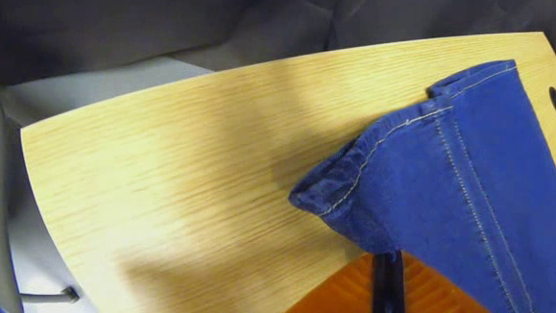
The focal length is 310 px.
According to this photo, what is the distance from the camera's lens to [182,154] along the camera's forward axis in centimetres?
18.6

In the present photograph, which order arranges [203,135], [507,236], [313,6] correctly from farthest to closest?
[313,6]
[507,236]
[203,135]

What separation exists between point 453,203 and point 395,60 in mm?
163

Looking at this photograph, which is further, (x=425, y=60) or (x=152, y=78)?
(x=152, y=78)

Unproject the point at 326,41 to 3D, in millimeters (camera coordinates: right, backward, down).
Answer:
(133, -898, -407)

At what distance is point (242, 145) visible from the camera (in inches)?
7.84

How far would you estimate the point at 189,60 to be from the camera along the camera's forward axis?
1.028 metres

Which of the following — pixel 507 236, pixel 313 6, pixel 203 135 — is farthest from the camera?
pixel 313 6

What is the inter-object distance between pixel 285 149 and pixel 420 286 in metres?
0.133

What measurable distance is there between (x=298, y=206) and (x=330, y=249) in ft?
0.135

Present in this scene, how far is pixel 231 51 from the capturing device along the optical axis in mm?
1065

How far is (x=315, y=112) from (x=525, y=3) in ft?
2.103

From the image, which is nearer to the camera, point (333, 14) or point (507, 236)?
point (507, 236)

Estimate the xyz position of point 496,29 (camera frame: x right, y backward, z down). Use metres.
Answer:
(0.501, -0.535, -0.352)

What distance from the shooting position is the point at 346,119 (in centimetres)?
22.8

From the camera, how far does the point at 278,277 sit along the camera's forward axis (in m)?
0.184

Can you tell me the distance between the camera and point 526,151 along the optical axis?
29.3cm

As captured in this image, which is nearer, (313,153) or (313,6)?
(313,153)

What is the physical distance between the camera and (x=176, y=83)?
0.193 meters

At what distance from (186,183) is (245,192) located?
0.037 metres

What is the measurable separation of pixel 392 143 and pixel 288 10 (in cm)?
76.3

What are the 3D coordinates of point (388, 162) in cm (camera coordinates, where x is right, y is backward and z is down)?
(8.4, -22.5, 0.6)

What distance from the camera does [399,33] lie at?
0.721m
